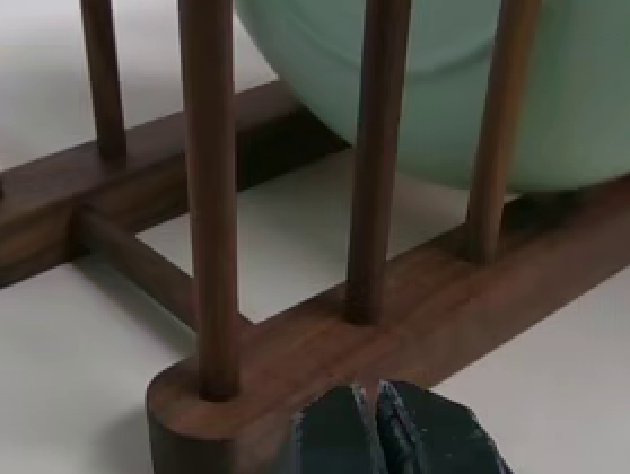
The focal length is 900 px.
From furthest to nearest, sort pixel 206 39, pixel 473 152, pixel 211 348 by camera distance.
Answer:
pixel 473 152
pixel 211 348
pixel 206 39

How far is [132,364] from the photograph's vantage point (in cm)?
19.7

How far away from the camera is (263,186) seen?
0.270 metres

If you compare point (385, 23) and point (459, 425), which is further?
point (385, 23)

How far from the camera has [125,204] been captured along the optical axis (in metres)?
0.236

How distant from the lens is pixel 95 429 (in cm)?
17.9

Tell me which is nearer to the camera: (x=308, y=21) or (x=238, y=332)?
(x=238, y=332)

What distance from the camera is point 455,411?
0.085 meters

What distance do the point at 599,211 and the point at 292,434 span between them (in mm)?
166

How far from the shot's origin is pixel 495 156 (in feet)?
0.631

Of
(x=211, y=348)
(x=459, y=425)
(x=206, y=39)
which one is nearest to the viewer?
(x=459, y=425)

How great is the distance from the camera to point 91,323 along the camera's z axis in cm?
20.9

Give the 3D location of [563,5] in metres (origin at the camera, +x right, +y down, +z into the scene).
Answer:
(0.048, -0.044, 0.179)

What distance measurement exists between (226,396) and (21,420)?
4.9 cm

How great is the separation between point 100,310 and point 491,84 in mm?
103

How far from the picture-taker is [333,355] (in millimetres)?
175

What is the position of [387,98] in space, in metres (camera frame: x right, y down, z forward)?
(0.013, -0.024, 0.161)

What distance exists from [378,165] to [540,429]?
0.067 meters

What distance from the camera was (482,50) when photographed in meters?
0.196

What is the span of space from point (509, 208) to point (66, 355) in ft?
0.369

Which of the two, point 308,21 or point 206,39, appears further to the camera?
point 308,21

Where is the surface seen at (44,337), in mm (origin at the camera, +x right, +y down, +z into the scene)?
(-63, 23, 204)
